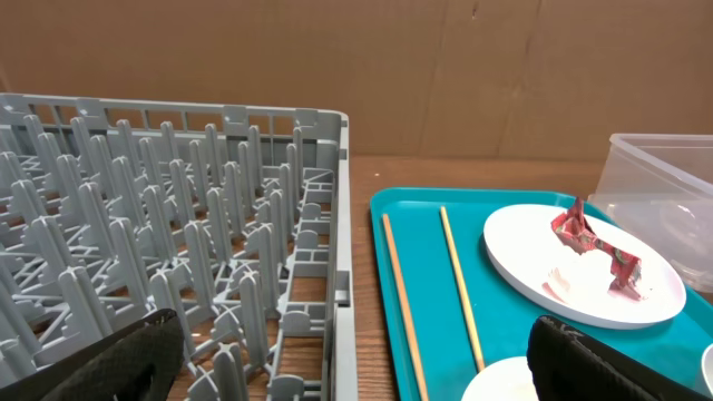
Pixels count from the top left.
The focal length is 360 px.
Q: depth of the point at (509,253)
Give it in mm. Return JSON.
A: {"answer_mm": 384}
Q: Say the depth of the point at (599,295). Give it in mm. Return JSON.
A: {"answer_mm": 338}
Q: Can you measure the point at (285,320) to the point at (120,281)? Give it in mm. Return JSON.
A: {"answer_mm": 152}
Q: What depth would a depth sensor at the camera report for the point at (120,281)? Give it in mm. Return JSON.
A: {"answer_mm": 310}
